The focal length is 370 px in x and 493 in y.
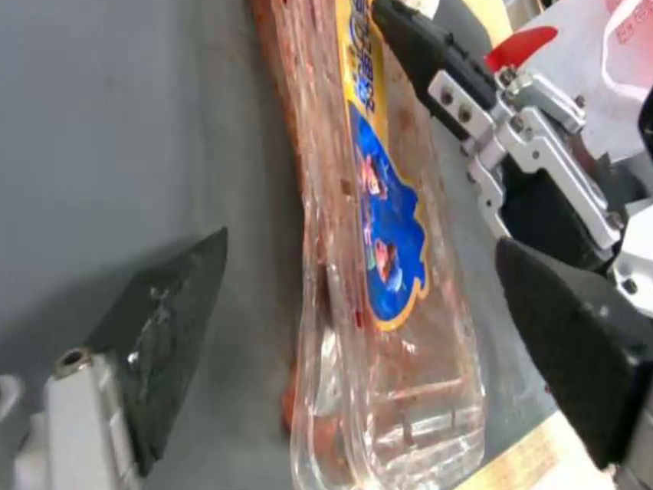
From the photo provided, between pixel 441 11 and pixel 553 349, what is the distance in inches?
15.85

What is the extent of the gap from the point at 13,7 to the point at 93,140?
34 mm

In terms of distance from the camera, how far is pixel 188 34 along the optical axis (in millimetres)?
153

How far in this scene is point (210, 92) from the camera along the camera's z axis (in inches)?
6.05

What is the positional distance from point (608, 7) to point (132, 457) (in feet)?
1.42

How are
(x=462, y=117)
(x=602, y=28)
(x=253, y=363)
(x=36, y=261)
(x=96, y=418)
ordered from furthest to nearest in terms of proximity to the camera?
(x=602, y=28), (x=462, y=117), (x=253, y=363), (x=36, y=261), (x=96, y=418)

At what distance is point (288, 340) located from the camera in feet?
0.48

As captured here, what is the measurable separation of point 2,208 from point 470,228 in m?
0.28

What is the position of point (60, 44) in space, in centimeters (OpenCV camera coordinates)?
(-8.2, -4.6, 11.7)

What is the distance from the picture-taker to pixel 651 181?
15.8 cm

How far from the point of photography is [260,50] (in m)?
0.18

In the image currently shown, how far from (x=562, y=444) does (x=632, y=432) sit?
0.872 feet

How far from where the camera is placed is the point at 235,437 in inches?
4.79

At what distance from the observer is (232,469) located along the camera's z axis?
118 millimetres

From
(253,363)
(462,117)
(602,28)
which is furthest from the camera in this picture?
(602,28)

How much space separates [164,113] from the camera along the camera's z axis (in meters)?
0.14

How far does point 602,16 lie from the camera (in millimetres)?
334

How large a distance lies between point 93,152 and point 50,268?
0.03m

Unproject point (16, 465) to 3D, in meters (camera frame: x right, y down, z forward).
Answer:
(-0.058, 0.031, 0.070)

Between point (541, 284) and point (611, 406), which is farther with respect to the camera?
point (541, 284)

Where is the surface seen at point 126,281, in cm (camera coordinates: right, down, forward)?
(-5.9, 0.8, 11.2)

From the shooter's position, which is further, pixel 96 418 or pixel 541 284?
pixel 541 284
